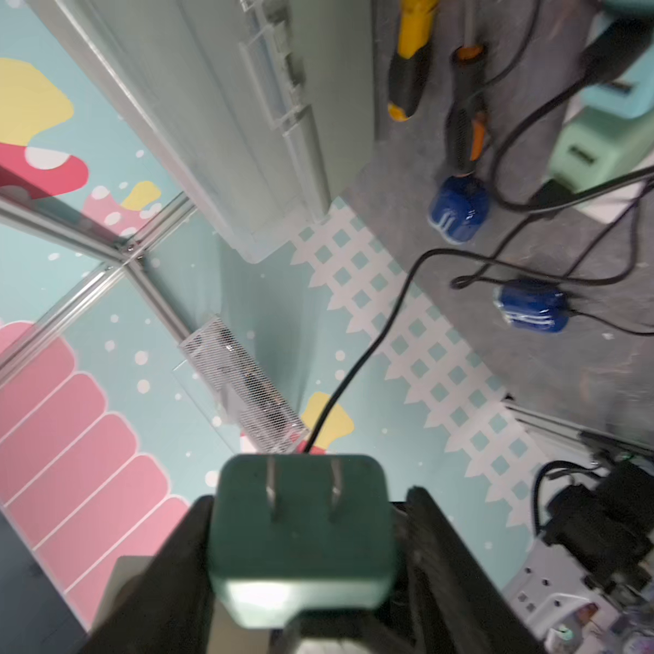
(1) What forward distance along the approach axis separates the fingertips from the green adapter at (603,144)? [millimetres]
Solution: 103
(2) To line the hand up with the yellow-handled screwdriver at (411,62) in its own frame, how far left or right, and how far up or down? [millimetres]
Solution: 77 to the right, then 126 up
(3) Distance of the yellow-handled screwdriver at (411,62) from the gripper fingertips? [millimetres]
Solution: 315
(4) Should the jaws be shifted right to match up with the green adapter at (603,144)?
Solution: Yes
